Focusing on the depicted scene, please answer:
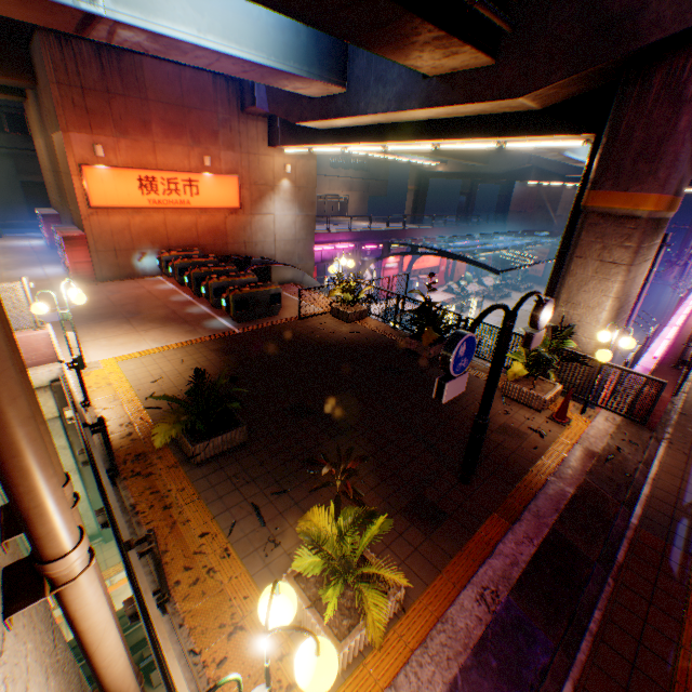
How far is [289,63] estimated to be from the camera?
34.4 ft

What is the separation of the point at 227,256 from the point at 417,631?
1857cm

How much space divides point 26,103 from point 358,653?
2932 cm

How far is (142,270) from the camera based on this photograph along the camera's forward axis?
16594 millimetres

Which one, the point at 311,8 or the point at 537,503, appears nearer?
the point at 537,503

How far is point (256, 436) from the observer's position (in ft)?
22.8

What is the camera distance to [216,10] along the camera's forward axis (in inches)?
348

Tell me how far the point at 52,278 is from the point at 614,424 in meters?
21.5

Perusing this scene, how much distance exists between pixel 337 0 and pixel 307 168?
1519 centimetres

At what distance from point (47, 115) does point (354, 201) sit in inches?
1777

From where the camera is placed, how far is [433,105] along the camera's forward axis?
9914mm

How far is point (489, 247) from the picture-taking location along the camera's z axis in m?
28.9

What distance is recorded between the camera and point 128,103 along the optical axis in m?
14.1

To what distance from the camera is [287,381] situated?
8938 millimetres

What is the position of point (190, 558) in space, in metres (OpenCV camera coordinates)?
(-2.09, 2.86, 4.66)

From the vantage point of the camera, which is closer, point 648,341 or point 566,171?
point 648,341

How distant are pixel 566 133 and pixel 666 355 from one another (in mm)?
6847

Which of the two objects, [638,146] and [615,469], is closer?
[615,469]

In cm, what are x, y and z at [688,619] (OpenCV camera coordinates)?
(449, 358, 454)

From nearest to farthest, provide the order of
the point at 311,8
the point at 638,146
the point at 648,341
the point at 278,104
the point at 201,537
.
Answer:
the point at 201,537, the point at 311,8, the point at 638,146, the point at 278,104, the point at 648,341

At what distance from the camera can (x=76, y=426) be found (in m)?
9.32

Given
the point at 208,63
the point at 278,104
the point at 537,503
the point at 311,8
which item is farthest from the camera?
the point at 278,104

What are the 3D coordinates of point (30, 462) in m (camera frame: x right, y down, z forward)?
(-1.49, 0.55, 1.63)
